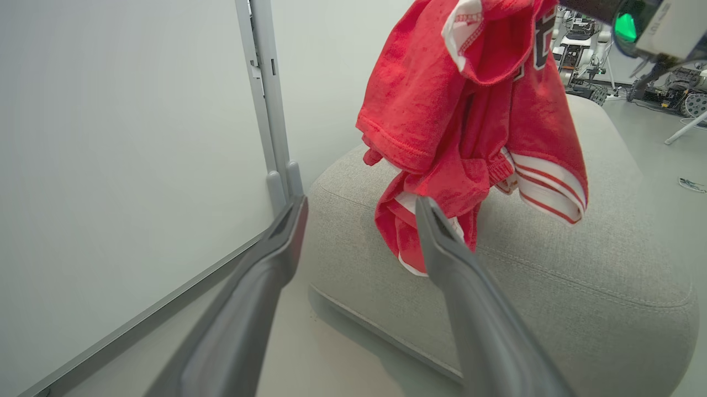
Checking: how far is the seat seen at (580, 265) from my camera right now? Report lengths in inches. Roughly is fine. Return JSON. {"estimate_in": 12}
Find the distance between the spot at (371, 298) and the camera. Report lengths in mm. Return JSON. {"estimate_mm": 471}
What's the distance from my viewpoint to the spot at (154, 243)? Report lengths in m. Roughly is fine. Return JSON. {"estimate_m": 0.57}
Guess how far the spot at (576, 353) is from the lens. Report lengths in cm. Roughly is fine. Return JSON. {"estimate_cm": 30}
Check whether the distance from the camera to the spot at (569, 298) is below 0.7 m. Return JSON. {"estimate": true}
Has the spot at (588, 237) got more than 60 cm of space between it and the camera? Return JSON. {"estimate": false}
